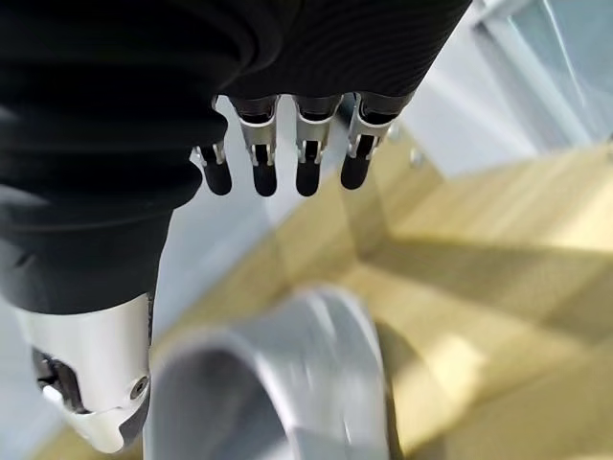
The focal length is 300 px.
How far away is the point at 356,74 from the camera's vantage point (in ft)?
0.250

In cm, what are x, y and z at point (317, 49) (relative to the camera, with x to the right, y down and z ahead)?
(0.6, -4.3, 6.7)

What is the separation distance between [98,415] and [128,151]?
0.221 ft

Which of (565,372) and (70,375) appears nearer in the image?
(70,375)

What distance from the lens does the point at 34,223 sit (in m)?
0.047

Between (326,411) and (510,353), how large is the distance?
0.086 meters

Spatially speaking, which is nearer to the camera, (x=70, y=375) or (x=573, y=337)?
(x=70, y=375)

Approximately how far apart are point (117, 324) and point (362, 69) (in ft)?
0.270

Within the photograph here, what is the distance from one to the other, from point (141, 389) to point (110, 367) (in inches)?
0.64

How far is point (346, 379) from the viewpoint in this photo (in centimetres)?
13.5

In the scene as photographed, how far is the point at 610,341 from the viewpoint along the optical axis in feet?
0.364

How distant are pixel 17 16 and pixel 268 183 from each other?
0.134 metres

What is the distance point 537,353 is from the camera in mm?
127

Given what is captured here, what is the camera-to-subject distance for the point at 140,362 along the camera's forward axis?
7.7 cm

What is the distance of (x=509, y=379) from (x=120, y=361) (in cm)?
14.6

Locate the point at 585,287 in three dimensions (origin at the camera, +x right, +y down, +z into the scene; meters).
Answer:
(0.127, 0.019, 0.131)

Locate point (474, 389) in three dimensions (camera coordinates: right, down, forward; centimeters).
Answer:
(8.1, 6.4, 13.5)

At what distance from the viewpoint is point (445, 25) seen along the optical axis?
0.066 meters

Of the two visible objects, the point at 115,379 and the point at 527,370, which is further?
the point at 527,370

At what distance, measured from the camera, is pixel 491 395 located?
128 mm

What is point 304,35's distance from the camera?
0.207ft
